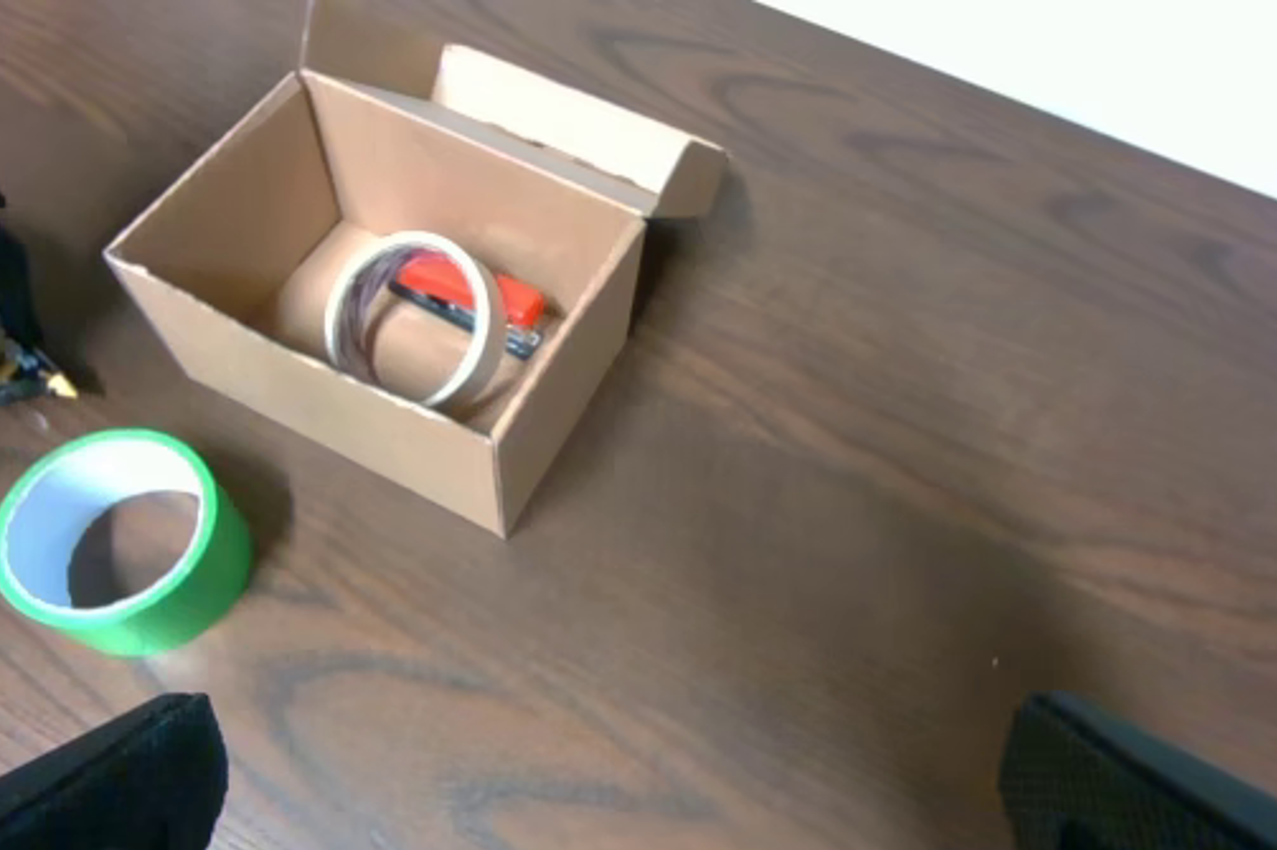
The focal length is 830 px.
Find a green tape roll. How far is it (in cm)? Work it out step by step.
Location: (120, 465)
Endpoints: (50, 455), (185, 643)
Size in pixels = sqrt((185 - 50)^2 + (643 - 455)^2) = 231 px
Physical size ≈ 9.9 cm
Depth = focal length * physical size / size in pixels = 830 * 9.9 / 231 = 35.6 cm
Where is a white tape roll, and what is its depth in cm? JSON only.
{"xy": [481, 359], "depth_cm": 39.1}
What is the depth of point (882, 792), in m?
0.36
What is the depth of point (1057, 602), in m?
0.40
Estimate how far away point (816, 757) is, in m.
0.36
